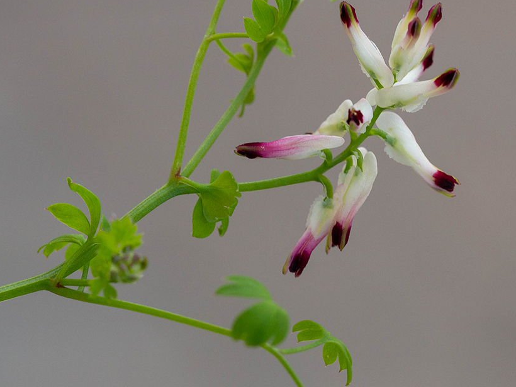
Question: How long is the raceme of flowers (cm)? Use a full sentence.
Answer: The estimate for the length of the raceme of flowers is 3.2 cm.

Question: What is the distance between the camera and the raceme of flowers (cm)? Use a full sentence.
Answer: Measured from the camera, the raceme of flowers is 8.2 cm away.

